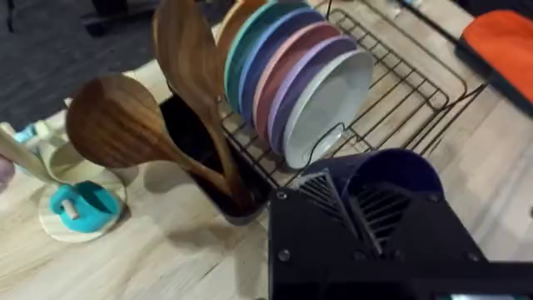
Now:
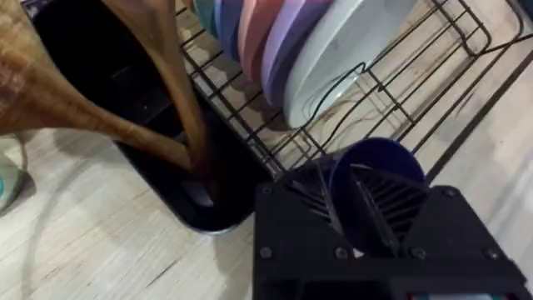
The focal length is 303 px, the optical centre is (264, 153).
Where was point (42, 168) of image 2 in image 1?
[136, 201]
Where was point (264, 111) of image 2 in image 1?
[275, 160]
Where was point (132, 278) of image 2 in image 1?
[189, 274]
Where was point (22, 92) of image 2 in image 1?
[156, 144]
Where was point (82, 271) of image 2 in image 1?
[158, 268]
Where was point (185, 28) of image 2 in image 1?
[222, 112]
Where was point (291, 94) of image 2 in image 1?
[284, 143]
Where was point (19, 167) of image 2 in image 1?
[123, 200]
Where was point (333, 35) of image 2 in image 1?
[301, 108]
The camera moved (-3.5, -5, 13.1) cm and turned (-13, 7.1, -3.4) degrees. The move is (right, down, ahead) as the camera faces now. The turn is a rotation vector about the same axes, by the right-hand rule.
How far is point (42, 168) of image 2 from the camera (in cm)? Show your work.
Match in image 1: (136, 201)
Lens distortion: small
With the camera's turn undone = (136, 201) rotated by (13, -7.1, 3.4) degrees = (89, 123)
Disparity in x = 89 - 42 = 47 px
Pixels from centre = 89 - 264 = -175 px
Depth = (focal length * move right - pixels from centre * move ahead) / disparity = (303 * (-3.5) - (-175) * 13.1) / 47 = (-1060.5 - (-2292.5)) / 47 = 1232 / 47 = 26.2 cm
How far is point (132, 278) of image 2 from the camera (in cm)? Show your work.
Match in image 1: (189, 274)
Lens distortion: small
With the camera's turn undone = (189, 274) rotated by (13, -7.1, 3.4) degrees = (148, 197)
Disparity in y = 197 - 278 = -81 px
Pixels from centre = 197 - 153 = 44 px
Depth = (focal length * move down - pixels from centre * move ahead) / disparity = (303 * (-5) - 44 * 13.1) / (-81) = (-1515 - 576.4) / (-81) = -2091.4 / (-81) = 25.8 cm
